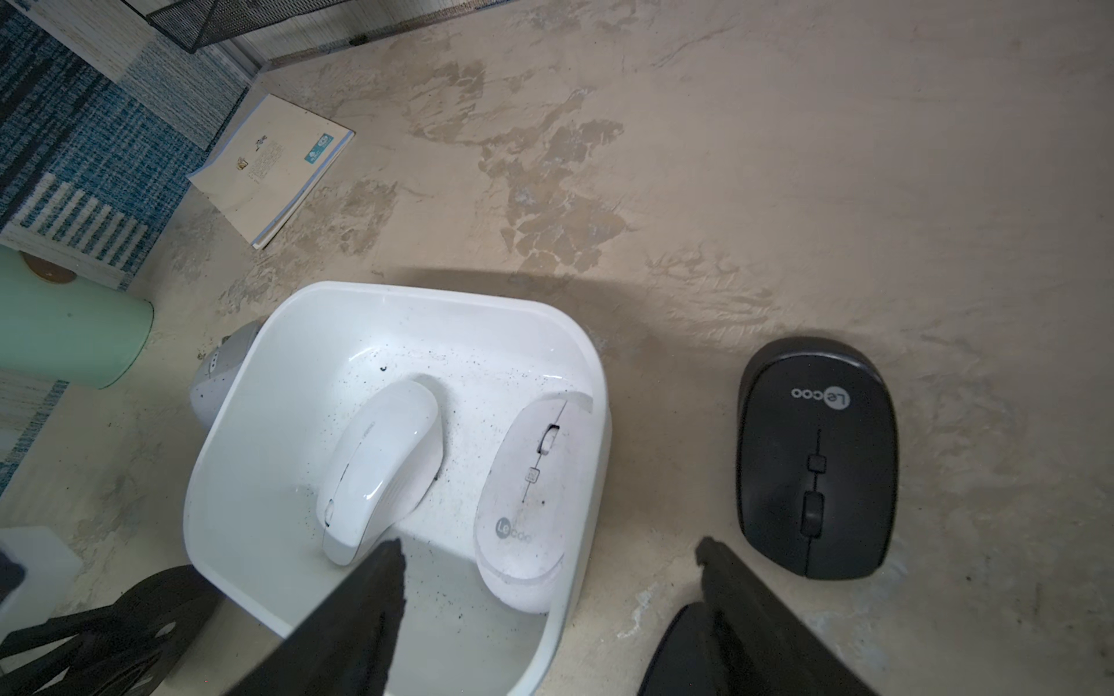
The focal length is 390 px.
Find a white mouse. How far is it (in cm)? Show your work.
Location: (389, 453)
Edges: (336, 447), (420, 500)
Size in pixels = √((420 - 336)² + (500 - 447)²) = 99 px
Real size ≈ 6.3 cm
Distance = focal length × real size / size in pixels = 390 × 6.3 / 99 = 24.8 cm
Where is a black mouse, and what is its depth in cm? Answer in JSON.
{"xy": [818, 426], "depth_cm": 16.5}
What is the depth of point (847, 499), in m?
0.158
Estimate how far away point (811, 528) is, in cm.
16.1
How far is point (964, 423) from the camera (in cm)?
17.2
